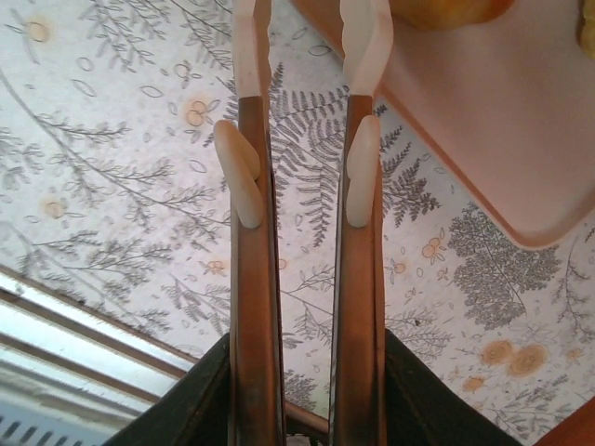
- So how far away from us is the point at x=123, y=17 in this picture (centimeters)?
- 16.9 centimeters
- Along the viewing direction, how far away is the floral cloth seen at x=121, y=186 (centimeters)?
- 20.1 centimeters
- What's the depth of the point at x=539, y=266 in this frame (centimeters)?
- 28.8 centimeters
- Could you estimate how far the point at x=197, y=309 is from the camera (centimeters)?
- 24.3 centimeters
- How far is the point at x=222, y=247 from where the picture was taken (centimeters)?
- 22.8 centimeters
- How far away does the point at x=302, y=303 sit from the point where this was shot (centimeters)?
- 25.8 centimeters
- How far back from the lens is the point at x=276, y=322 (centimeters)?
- 7.8 centimeters
